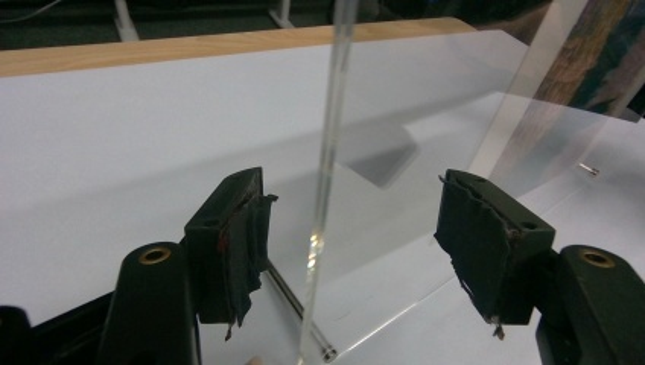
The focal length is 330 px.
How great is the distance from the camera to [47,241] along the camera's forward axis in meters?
0.182

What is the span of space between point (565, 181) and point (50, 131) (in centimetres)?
43.5

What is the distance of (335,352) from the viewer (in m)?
0.175

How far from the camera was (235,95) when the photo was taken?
301 millimetres

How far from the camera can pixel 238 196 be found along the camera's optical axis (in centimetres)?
8.2

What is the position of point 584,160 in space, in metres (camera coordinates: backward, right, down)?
(-0.345, 0.277, -0.024)

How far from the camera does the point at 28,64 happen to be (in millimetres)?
295

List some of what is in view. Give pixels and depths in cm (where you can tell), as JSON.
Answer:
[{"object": "small metal pin", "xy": [300, 312], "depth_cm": 18.2}, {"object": "acrylic pane", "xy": [330, 137]}]

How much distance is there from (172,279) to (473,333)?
194 millimetres

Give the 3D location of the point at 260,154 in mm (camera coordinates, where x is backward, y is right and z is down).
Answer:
(-258, -48, -22)

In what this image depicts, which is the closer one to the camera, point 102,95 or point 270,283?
point 270,283

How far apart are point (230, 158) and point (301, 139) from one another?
0.063m

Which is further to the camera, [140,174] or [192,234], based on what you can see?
[140,174]

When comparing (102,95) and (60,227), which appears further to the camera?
(102,95)

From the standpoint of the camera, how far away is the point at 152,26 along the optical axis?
5.275 ft

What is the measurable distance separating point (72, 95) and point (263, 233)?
0.259 metres

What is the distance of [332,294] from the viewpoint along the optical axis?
0.640 ft

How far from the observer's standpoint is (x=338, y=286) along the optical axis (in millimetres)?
199
